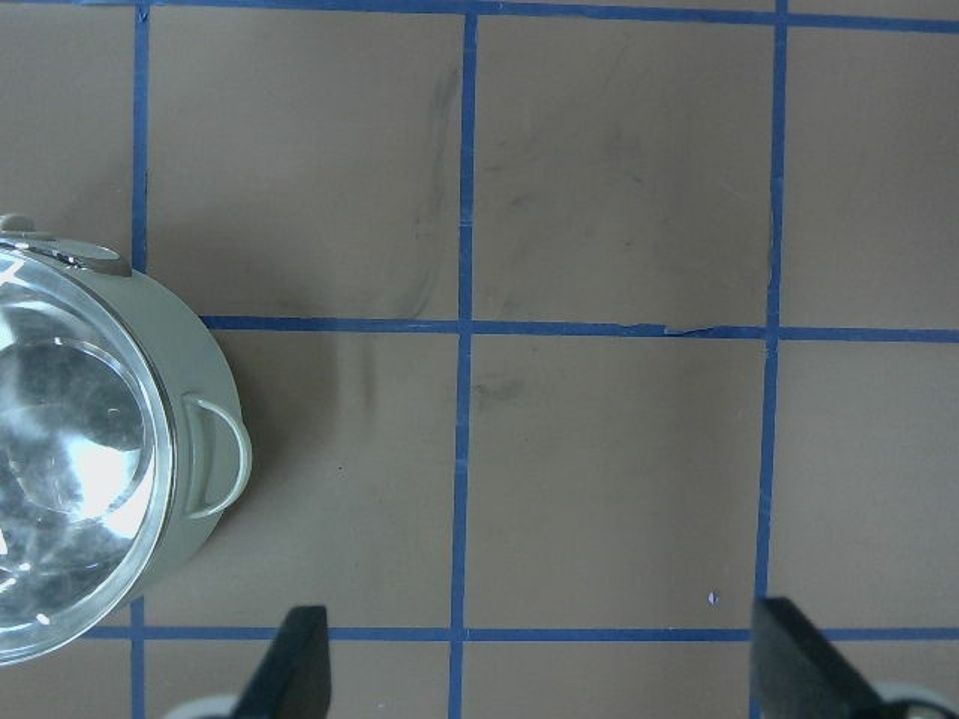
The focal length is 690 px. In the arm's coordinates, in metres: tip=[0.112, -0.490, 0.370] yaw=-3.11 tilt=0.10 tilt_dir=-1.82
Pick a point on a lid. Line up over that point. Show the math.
Lid: at (84, 426)
Where the gripper would land: (487, 437)
Error right in the picture ≈ -0.273 m
Error up in the picture ≈ 0.019 m
Picture right, in the arm's axes = (cos(yaw), sin(yaw)) = (cos(-3.11), sin(-3.11)) = (-1.000, -0.032)
Picture up, in the arm's axes = (-sin(yaw), cos(yaw)) = (0.032, -1.000)
Move = error right × picture right + error up × picture up = -0.273 × (-1.000, -0.032) + 0.019 × (0.032, -1.000) = (0.274, -0.010) m
Goal = tip + move = (0.112, -0.490) + (0.274, -0.010) = (0.386, -0.500) m
Length of the move = √(0.274² + (-0.010)²) = 0.274 m
Lined up before the move (within 0.02 m)? 0.274 ≥ 0.02, so no
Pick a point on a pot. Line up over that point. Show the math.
Pot: at (125, 442)
Where the gripper would land: (487, 437)
Error right in the picture ≈ -0.248 m
Error up in the picture ≈ 0.006 m
Picture right, in the arm's axes = (cos(yaw), sin(yaw)) = (cos(-3.11), sin(-3.11)) = (-1.000, -0.032)
Picture up, in the arm's axes = (-sin(yaw), cos(yaw)) = (0.032, -1.000)
Move = error right × picture right + error up × picture up = -0.248 × (-1.000, -0.032) + 0.006 × (0.032, -1.000) = (0.248, 0.002) m
Goal = tip + move = (0.112, -0.490) + (0.248, 0.002) = (0.360, -0.488) m
Length of the move = √(0.248² + 0.002²) = 0.248 m
Lined up before the move (within 0.02 m)? 0.248 ≥ 0.02, so no
